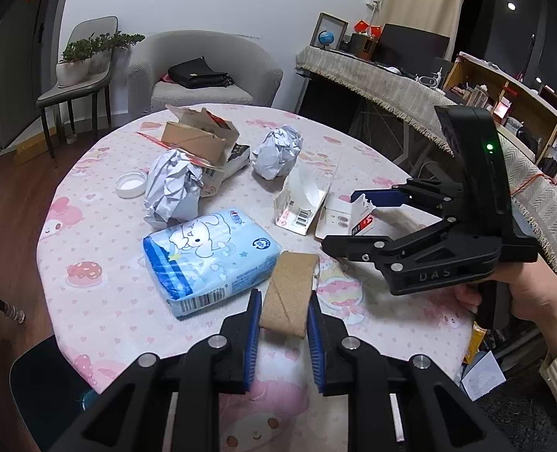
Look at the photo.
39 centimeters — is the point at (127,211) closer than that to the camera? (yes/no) yes
